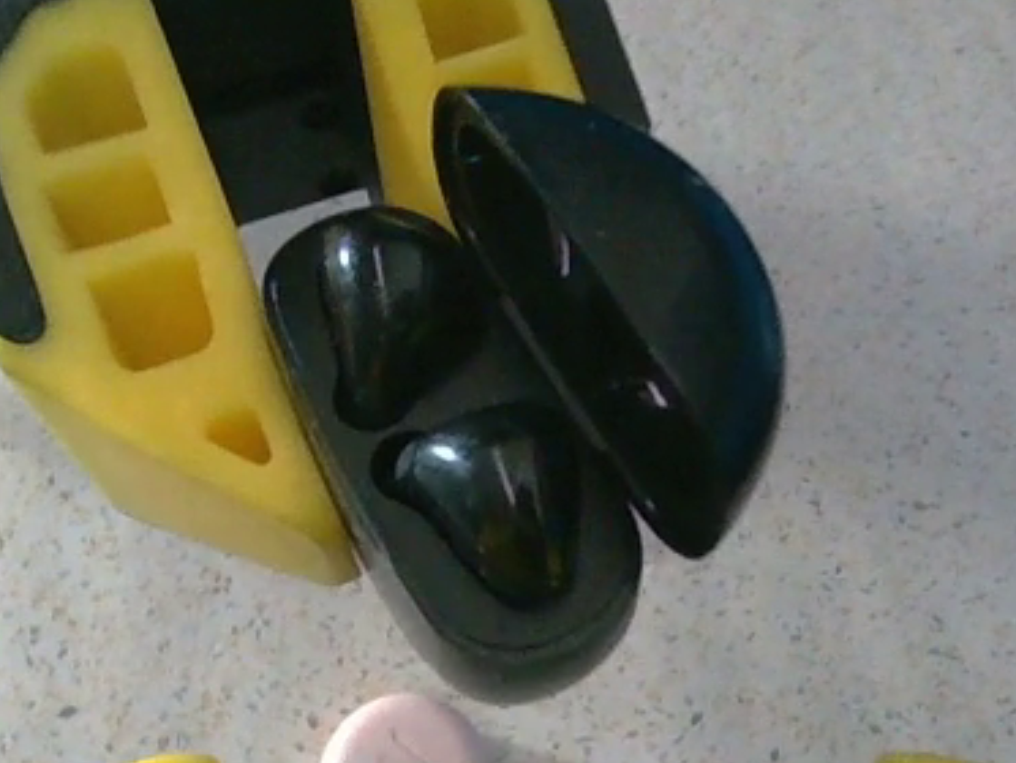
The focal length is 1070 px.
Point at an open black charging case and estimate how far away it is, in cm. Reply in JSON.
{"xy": [472, 480], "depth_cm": 8.5}
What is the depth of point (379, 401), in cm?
9.4
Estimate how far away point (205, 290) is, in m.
0.10
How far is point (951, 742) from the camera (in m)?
0.34
